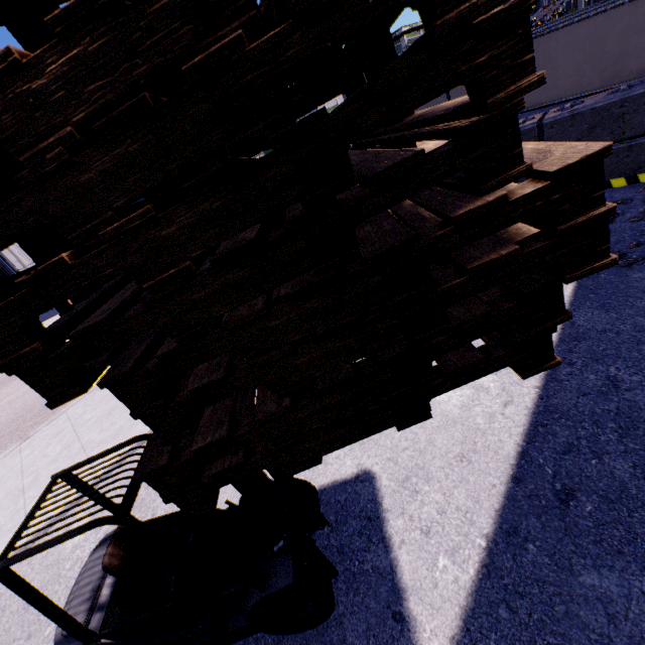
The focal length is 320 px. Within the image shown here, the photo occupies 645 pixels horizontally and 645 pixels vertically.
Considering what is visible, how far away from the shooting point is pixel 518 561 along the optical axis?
2.92 meters

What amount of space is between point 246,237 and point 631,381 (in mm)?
4846

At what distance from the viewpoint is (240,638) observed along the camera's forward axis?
10.00 feet

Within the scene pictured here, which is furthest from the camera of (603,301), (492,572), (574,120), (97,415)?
(97,415)

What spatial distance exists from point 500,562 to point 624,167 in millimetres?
9201

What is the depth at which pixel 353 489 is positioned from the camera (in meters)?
4.14

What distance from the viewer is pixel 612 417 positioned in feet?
11.7

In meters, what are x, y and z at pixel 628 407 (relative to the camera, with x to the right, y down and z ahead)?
(3.40, 0.95, 3.59)

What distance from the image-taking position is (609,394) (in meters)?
3.79

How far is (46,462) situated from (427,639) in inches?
361

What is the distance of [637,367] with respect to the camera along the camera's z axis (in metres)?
3.91

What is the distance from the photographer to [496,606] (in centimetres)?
274

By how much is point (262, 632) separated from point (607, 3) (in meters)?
21.4

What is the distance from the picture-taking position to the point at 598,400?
3.79m

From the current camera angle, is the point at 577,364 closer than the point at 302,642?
No

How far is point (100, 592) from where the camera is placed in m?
3.04

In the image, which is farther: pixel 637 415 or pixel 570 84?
pixel 570 84

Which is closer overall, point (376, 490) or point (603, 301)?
point (376, 490)

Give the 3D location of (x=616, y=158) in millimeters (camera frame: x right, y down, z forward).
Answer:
(6871, -3830, 7543)

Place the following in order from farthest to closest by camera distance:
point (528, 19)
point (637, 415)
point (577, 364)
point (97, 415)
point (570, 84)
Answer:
point (570, 84), point (97, 415), point (577, 364), point (637, 415), point (528, 19)

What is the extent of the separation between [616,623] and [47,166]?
427 centimetres

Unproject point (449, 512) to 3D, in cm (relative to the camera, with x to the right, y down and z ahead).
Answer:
(137, 204, 347)

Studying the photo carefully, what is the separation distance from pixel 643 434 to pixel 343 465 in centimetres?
334
